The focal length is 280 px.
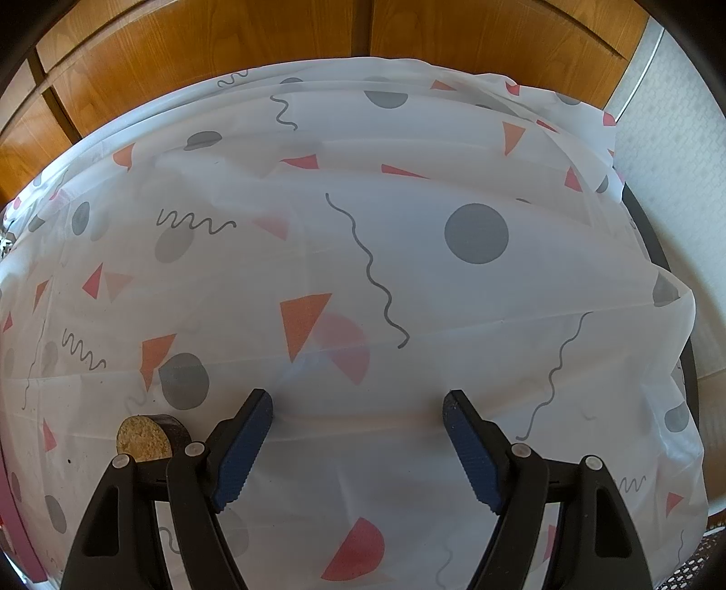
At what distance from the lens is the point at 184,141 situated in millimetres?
150

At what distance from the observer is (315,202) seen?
0.448 ft

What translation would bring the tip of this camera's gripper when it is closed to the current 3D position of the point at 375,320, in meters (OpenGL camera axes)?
(0.007, 0.035, -0.003)

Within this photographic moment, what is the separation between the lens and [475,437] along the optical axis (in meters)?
0.081

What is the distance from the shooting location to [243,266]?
0.141 meters

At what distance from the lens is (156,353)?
0.400 feet

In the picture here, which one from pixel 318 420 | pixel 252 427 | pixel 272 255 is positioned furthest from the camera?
pixel 272 255

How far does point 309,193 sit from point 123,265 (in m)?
0.140

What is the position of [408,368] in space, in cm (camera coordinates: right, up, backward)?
(2.3, -2.4, -12.5)

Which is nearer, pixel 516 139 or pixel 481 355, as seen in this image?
pixel 481 355

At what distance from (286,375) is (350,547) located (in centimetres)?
8.8

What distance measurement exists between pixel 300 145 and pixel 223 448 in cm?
17.7

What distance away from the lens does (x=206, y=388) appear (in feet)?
0.386

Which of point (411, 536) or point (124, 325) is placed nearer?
point (411, 536)

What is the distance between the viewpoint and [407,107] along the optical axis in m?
0.153

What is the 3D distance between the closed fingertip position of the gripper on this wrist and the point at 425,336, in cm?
4.1

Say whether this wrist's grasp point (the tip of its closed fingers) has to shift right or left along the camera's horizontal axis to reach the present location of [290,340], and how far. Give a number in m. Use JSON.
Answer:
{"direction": "left", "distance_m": 0.032}

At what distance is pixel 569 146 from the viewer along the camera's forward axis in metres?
0.165

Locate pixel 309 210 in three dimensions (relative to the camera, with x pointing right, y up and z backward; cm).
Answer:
(-2.5, 5.6, -14.0)

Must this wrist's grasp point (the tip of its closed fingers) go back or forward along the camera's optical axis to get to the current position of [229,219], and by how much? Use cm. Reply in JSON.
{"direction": "forward", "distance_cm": 2.3}

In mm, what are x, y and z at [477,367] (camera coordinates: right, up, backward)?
(58, -25, -125)

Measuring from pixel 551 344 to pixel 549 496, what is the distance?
96 mm

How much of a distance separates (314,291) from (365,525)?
11.5 centimetres

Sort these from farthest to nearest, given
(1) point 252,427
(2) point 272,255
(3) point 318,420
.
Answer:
1. (2) point 272,255
2. (3) point 318,420
3. (1) point 252,427

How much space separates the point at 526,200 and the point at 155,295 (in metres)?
0.258

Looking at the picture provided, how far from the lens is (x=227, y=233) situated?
149mm

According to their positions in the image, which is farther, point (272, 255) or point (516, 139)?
point (516, 139)
